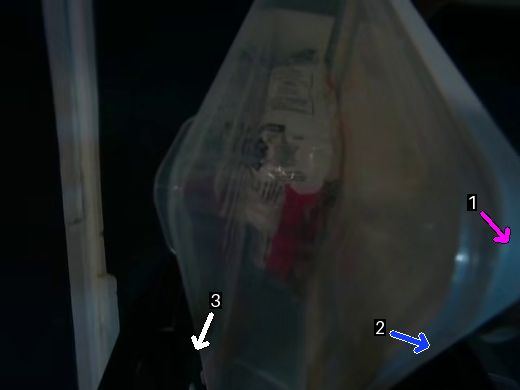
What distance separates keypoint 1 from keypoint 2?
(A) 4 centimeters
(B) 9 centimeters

(A) 4 centimeters

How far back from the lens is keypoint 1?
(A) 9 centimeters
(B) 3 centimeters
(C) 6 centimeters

(A) 9 centimeters

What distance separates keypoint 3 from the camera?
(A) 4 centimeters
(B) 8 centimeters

(B) 8 centimeters

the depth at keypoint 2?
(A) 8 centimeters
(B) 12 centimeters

(A) 8 centimeters

